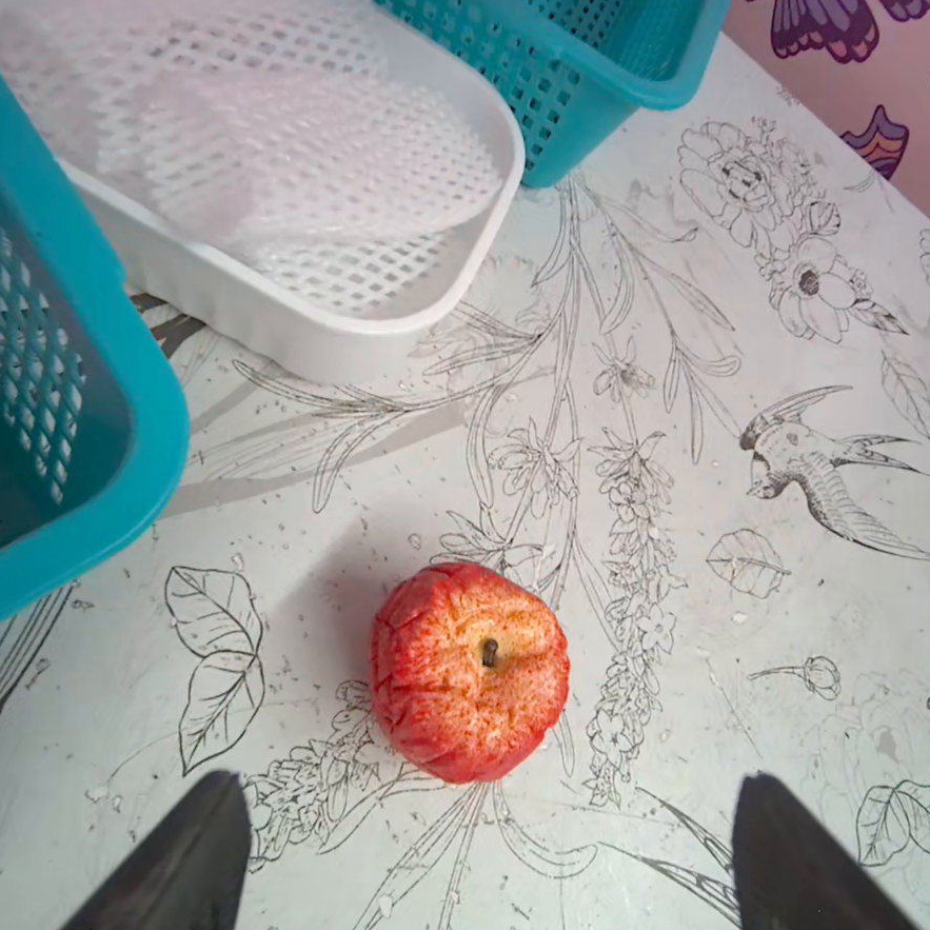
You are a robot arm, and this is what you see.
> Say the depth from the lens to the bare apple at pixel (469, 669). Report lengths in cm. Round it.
22 cm
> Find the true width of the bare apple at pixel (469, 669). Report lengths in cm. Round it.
7 cm
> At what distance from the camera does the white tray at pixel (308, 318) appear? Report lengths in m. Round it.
0.25 m
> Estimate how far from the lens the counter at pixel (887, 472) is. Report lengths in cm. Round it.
42 cm
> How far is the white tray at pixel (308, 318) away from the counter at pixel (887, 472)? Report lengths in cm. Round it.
35 cm
